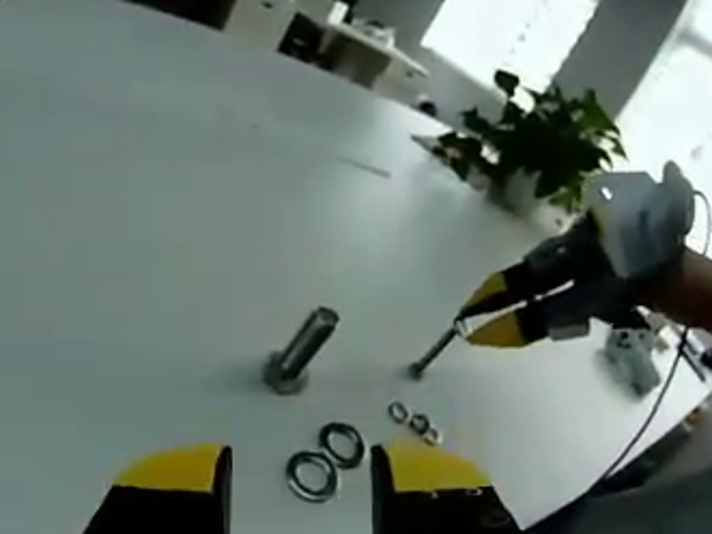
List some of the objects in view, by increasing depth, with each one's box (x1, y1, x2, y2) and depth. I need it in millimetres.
- large metal bolt: [262, 306, 340, 394]; 303 mm
- green potted plant: [437, 71, 624, 213]; 935 mm

